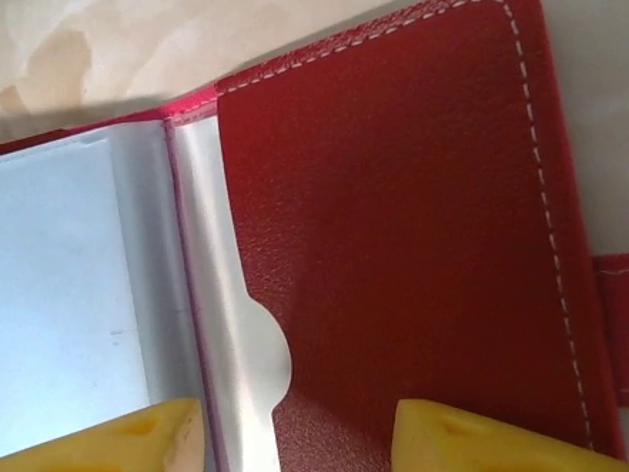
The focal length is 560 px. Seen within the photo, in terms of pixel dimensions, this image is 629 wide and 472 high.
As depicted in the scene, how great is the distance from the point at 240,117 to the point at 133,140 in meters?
0.02

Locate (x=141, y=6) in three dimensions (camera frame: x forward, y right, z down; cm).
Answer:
(12.0, -3.8, -5.1)

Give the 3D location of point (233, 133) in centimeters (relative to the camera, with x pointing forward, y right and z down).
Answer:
(10.2, -1.5, -1.9)

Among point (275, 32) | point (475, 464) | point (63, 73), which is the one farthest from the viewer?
point (63, 73)

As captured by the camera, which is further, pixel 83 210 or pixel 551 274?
pixel 83 210

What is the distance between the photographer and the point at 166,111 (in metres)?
0.11

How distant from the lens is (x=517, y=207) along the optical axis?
0.256ft

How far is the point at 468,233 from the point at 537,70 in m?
0.02

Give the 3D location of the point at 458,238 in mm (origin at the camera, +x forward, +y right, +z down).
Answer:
(82, 21, 0)

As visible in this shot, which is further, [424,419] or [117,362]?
[117,362]

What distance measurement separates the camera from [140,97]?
0.403 feet

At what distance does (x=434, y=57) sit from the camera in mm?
81

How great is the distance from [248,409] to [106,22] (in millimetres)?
92

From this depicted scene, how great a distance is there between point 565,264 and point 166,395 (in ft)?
0.25

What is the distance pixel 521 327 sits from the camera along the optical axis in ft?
0.26

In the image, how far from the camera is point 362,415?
94 millimetres

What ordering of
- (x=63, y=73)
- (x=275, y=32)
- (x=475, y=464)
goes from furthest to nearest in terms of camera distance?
(x=63, y=73) > (x=275, y=32) > (x=475, y=464)

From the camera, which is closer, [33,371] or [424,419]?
[424,419]

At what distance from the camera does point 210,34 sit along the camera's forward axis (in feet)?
0.37

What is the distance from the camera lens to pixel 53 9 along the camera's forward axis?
13.5 cm

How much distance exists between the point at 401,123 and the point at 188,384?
0.212 ft

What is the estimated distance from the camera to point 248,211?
0.334ft

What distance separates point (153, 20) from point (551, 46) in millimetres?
82
